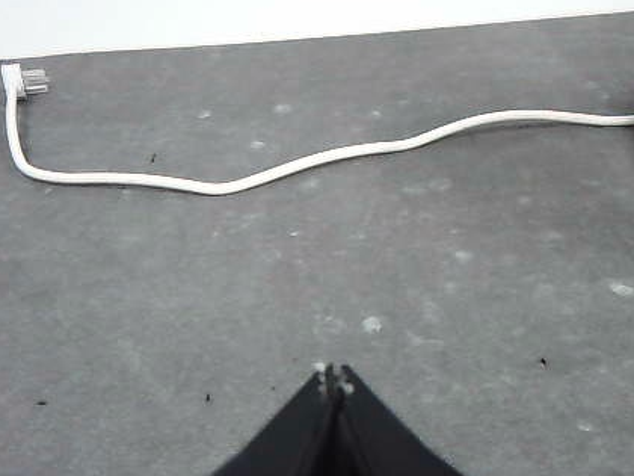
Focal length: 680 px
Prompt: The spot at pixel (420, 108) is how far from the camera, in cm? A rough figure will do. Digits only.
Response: 55

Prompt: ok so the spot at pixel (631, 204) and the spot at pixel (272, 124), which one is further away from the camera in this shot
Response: spot at pixel (272, 124)

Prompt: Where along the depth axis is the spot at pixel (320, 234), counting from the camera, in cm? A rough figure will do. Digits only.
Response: 40

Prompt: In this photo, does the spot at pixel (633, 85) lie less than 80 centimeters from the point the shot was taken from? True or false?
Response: true

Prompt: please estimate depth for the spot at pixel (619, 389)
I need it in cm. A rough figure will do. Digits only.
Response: 28

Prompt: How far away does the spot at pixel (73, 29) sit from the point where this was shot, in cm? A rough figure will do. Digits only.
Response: 71

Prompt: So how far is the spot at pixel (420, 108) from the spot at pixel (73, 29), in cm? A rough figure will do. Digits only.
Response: 38

